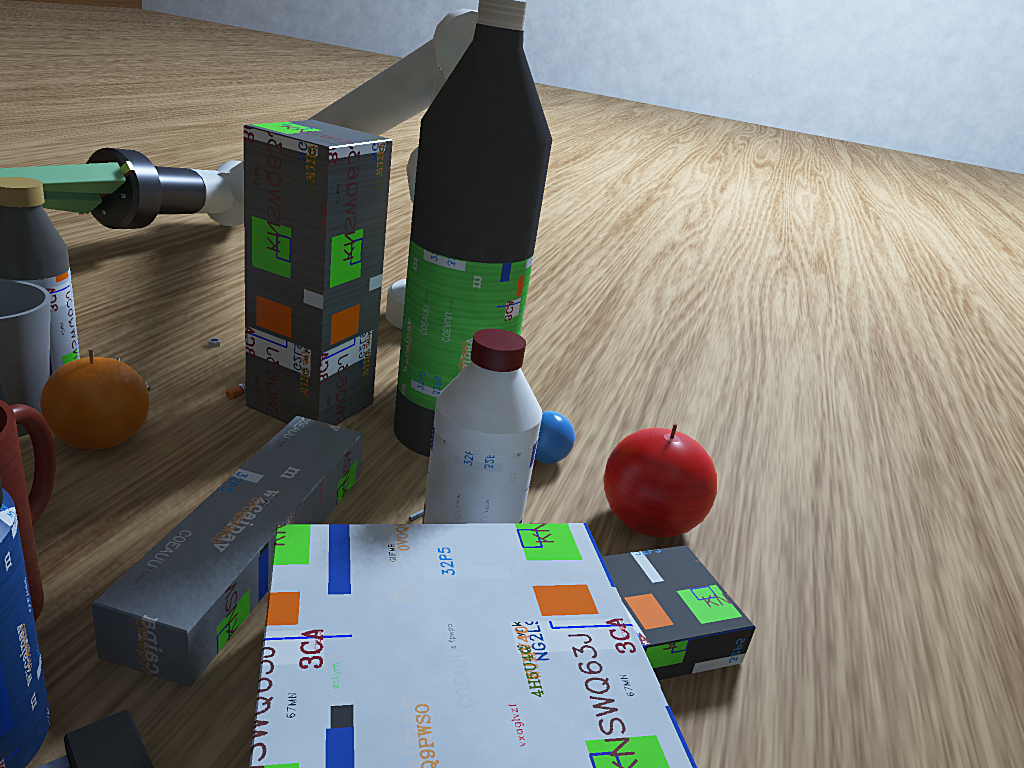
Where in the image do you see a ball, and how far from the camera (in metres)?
(554, 438), 0.565 metres

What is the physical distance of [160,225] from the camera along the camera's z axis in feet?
3.139

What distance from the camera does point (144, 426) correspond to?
55.4 cm

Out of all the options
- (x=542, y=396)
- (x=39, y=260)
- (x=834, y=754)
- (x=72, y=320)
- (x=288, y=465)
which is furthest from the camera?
(x=542, y=396)

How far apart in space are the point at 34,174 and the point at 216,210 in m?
0.229

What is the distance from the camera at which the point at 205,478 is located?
509 millimetres

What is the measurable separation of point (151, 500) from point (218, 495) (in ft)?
0.242

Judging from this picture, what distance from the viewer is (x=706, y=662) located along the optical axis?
0.416 meters

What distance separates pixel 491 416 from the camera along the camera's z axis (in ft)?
1.385

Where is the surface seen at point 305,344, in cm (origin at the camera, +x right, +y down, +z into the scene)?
(-14.7, -2.8, 54.7)

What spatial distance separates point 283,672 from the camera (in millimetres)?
299

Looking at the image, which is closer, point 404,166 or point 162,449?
point 162,449

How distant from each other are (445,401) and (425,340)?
11.1 cm

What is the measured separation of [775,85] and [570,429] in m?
3.150

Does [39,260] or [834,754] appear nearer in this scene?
[834,754]

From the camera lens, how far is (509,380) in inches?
16.82

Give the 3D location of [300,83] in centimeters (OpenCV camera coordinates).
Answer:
(-64.3, -91.4, 233.2)

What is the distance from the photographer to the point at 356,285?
1.823 feet
